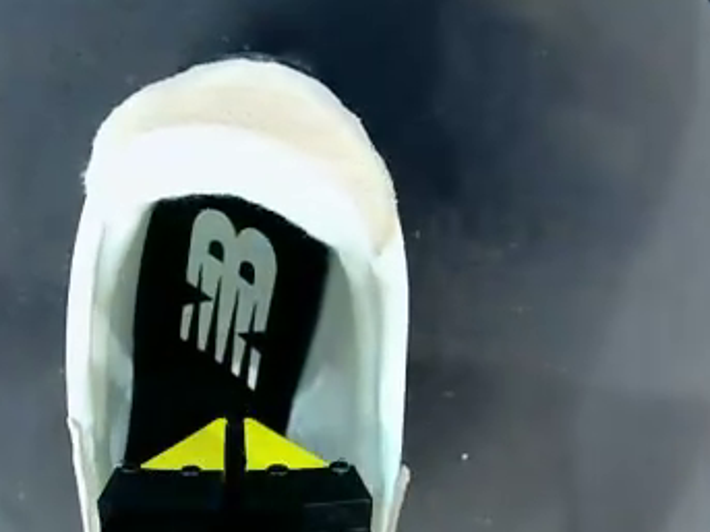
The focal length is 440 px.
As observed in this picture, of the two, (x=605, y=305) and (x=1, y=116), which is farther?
(x=605, y=305)

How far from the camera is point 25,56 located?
0.459 ft

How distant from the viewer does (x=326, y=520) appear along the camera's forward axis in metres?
0.074

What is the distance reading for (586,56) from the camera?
19.2 centimetres

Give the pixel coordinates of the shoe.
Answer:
(241,141)

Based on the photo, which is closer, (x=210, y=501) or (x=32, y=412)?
(x=210, y=501)

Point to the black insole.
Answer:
[224, 297]

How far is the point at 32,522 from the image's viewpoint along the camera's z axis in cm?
17.3

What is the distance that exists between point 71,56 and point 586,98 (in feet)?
0.818

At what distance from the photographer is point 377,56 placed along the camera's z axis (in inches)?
6.75

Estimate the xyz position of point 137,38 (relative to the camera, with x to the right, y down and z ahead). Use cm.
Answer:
(-8.7, -9.8, 15.1)

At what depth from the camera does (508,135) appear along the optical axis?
188mm

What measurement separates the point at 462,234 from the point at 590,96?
10.8cm

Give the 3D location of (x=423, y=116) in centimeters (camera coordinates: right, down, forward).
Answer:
(3.1, -6.2, 17.9)

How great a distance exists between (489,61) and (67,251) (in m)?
0.209

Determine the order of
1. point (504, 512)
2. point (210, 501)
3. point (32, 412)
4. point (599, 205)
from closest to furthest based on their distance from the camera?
point (210, 501)
point (32, 412)
point (599, 205)
point (504, 512)

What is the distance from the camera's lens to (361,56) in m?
0.170

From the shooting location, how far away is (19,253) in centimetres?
15.3

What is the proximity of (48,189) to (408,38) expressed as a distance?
0.171 metres
